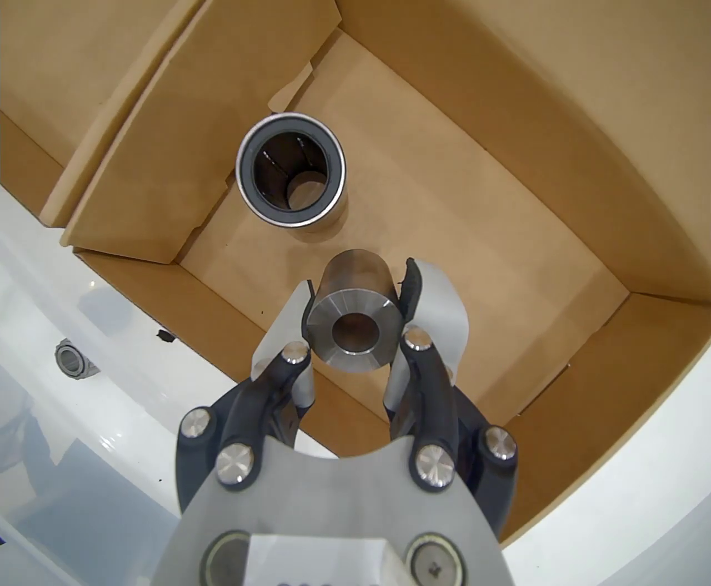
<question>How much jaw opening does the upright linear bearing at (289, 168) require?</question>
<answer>0.050 m</answer>
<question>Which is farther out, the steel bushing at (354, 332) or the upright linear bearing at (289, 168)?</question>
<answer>the upright linear bearing</answer>
